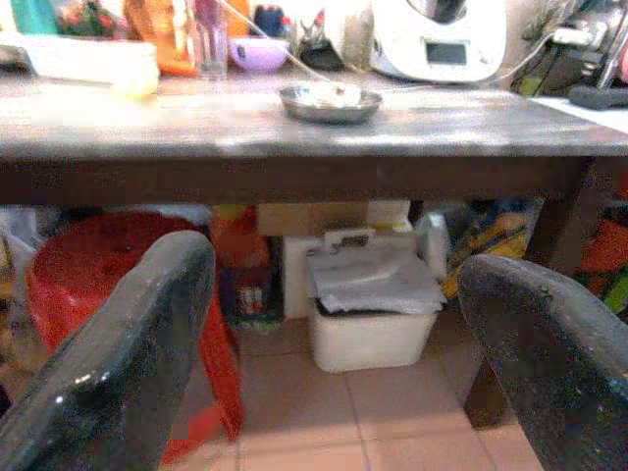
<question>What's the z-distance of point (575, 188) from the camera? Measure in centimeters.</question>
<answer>60.5 centimeters</answer>
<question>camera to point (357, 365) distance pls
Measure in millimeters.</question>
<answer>1055 millimeters</answer>
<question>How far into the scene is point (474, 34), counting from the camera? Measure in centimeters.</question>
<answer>86.0 centimeters</answer>
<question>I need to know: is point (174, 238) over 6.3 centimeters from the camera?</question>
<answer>Yes</answer>
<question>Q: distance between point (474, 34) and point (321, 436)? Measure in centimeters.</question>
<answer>96.5 centimeters</answer>
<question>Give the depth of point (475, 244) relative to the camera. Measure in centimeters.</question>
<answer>108.7 centimeters</answer>
